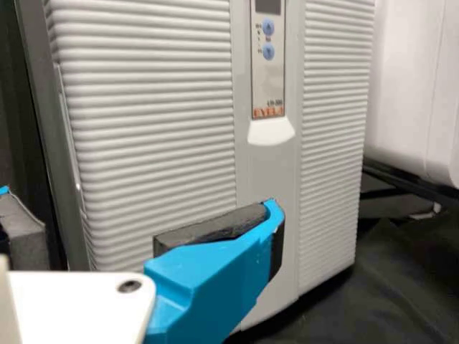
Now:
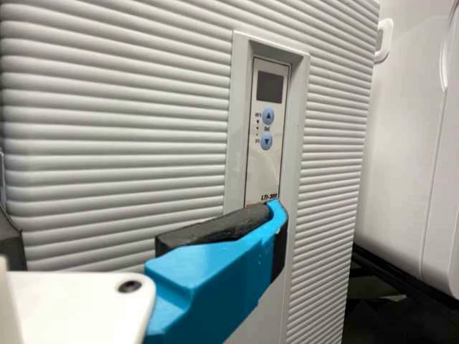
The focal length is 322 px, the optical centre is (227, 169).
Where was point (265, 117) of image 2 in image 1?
[265, 28]
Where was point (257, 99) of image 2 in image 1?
[256, 11]
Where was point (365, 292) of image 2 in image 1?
[388, 211]
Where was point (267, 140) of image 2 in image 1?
[269, 50]
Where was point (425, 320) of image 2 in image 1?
[446, 232]
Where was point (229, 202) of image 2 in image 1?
[237, 106]
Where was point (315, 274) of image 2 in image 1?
[324, 177]
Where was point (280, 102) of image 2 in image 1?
[279, 13]
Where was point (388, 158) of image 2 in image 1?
[396, 68]
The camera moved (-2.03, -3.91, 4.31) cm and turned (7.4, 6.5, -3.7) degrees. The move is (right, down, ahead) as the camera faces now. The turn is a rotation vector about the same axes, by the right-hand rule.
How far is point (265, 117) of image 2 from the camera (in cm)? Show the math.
In image 1: (265, 28)
Lens distortion: small
Corrected for the turn = (265, 28) rotated by (-7.4, -6.5, 3.7) degrees = (235, 77)
Shift in y = 77 - 117 = -40 px
Pixels from centre = 77 - 169 = -92 px
Depth = (focal length * move down - pixels from centre * move ahead) / shift = (322 * (-3.91) - (-92) * 4.31) / (-40) = (-1259.02 - (-396.52)) / (-40) = -862.5 / (-40) = 21.6 cm
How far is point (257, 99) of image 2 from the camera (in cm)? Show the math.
In image 1: (256, 11)
Lens distortion: small
Corrected for the turn = (256, 11) rotated by (-7.4, -6.5, 3.7) degrees = (227, 61)
Shift in y = 61 - 99 = -38 px
Pixels from centre = 61 - 169 = -108 px
Depth = (focal length * move down - pixels from centre * move ahead) / shift = (322 * (-3.91) - (-108) * 4.31) / (-38) = (-1259.02 - (-465.48)) / (-38) = -793.54 / (-38) = 20.9 cm
